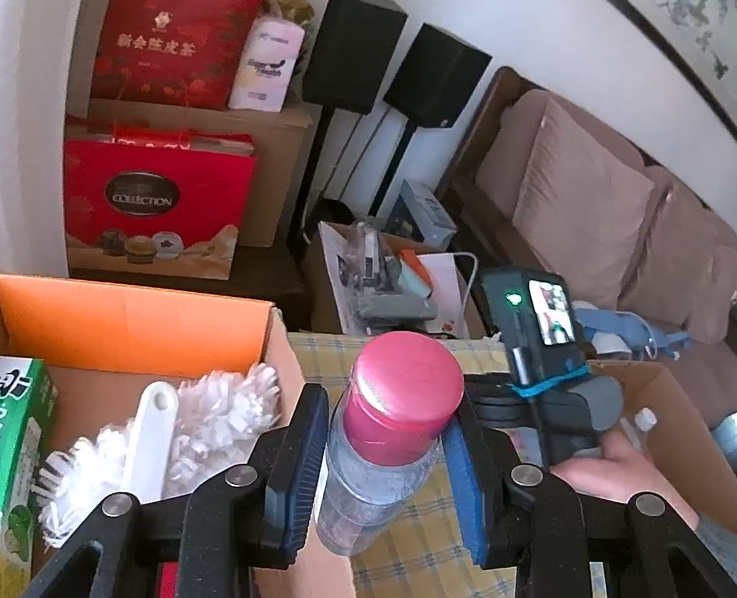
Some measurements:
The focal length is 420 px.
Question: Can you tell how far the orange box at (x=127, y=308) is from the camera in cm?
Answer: 27

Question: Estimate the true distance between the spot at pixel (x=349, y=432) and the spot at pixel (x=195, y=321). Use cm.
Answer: 22

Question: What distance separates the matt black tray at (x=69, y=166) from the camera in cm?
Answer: matt black tray not visible

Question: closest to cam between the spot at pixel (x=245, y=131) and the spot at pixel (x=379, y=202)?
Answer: spot at pixel (x=245, y=131)

